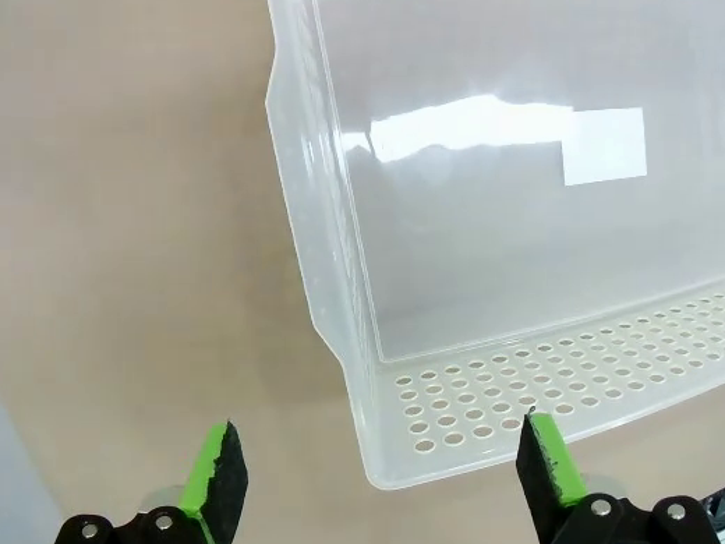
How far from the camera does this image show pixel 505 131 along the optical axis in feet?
0.722

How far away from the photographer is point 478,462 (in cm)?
18.0

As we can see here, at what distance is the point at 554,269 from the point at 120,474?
0.265 metres

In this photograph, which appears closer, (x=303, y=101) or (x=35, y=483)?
(x=303, y=101)

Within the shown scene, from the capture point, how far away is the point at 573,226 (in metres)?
0.236

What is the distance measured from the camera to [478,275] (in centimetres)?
23.9

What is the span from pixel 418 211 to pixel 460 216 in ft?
0.066

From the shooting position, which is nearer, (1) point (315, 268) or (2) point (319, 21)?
(1) point (315, 268)

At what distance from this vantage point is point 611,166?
229 millimetres

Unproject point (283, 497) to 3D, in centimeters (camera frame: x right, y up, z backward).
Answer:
(-4.5, -12.8, -26.6)

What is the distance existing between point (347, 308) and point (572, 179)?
0.139m

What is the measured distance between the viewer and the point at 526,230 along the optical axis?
0.234m

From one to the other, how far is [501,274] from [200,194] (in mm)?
146

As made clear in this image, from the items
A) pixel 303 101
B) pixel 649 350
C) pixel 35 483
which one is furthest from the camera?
pixel 35 483

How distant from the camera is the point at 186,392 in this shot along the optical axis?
243mm

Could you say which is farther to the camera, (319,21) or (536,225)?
(536,225)

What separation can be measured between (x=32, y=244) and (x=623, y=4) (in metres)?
0.319

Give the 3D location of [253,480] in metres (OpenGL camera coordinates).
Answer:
(-0.061, -0.116, -0.260)

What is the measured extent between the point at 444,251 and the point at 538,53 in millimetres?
105

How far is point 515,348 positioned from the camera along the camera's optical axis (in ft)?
0.798

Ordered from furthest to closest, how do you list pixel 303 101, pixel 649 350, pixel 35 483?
pixel 35 483 → pixel 649 350 → pixel 303 101

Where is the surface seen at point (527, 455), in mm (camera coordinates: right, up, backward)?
(43, -48, -121)

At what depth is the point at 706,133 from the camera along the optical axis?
227mm
